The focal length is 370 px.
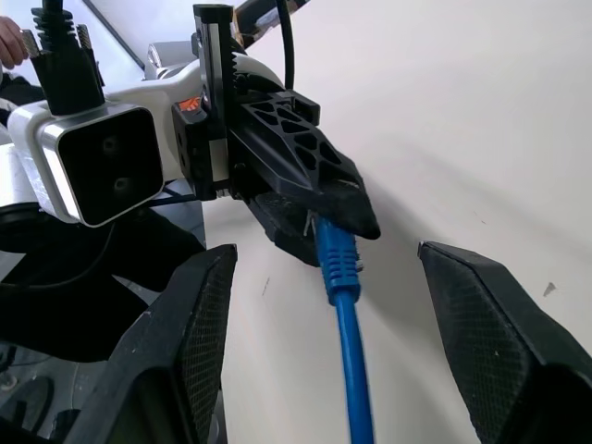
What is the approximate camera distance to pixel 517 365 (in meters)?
0.059

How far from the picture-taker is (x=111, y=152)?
0.143m

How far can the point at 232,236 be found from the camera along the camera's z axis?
29.8 centimetres

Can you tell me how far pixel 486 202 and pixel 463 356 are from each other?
13.9cm

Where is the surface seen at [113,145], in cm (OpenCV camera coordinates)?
(-7.0, -3.0, 14.2)

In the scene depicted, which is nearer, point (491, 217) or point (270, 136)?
point (270, 136)

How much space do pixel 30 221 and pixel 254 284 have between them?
154 millimetres

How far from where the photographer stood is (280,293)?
22.8 cm

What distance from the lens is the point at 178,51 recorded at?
0.658ft

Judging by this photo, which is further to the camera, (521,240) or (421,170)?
(421,170)

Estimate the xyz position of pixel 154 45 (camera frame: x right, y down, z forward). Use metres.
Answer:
(-0.077, -0.099, 0.203)

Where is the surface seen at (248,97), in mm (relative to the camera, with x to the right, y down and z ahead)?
(-18, -53, 154)

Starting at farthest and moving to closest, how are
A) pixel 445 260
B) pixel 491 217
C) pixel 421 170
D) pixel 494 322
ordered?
pixel 421 170 → pixel 491 217 → pixel 445 260 → pixel 494 322

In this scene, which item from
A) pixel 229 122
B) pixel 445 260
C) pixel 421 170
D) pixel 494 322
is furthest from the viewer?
pixel 421 170

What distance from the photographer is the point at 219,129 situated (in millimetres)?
147

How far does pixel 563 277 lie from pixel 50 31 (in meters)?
0.216

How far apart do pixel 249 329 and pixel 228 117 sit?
0.133m

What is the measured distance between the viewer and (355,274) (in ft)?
0.333

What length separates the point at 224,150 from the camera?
152mm

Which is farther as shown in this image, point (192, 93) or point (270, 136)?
point (192, 93)

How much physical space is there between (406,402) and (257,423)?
0.271 feet

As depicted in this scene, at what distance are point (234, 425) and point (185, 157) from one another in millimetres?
138

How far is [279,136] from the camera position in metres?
0.121
